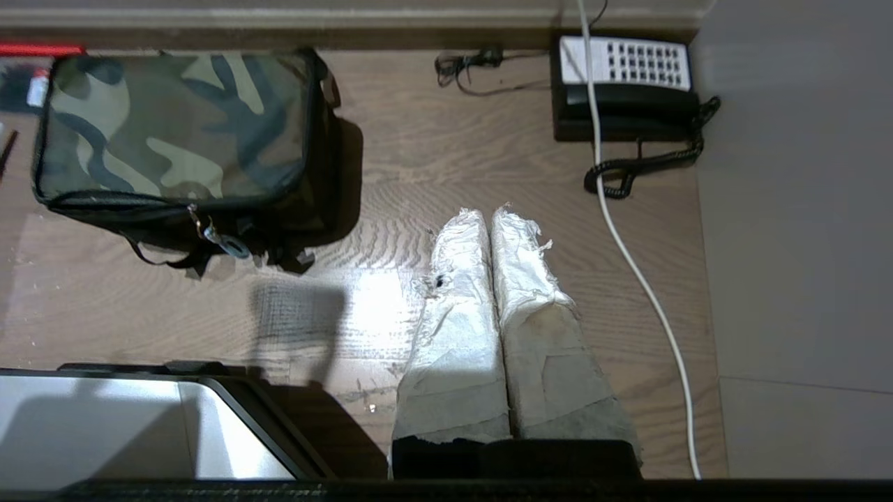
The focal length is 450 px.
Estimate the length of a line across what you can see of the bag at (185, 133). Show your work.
True size ≈ 29.4 cm
Edges: (184, 55), (189, 267)
Size in the image = sqrt((189 - 184)^2 + (267 - 55)^2) = 212 px
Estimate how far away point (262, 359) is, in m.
0.641
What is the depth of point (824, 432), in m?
0.443
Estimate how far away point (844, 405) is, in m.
0.420
